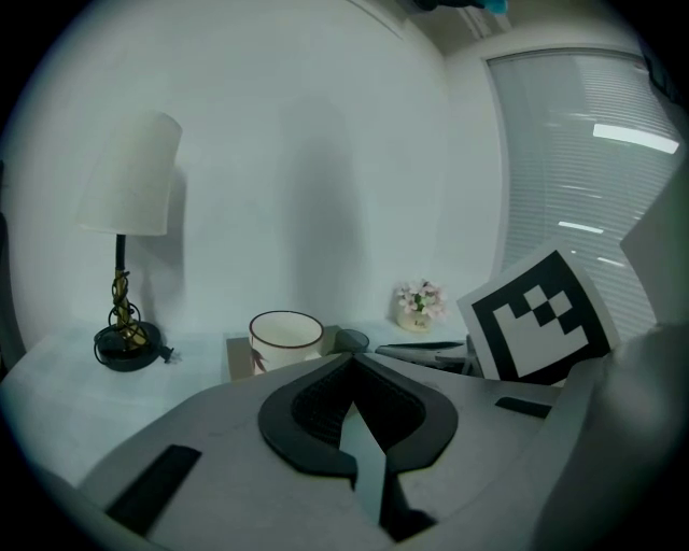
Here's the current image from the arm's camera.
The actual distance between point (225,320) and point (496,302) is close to 17 inches.
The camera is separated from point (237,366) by 7 inches.
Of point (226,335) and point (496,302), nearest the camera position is point (496,302).
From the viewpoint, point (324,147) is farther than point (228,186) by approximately 3 inches.
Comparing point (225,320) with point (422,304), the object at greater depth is point (422,304).
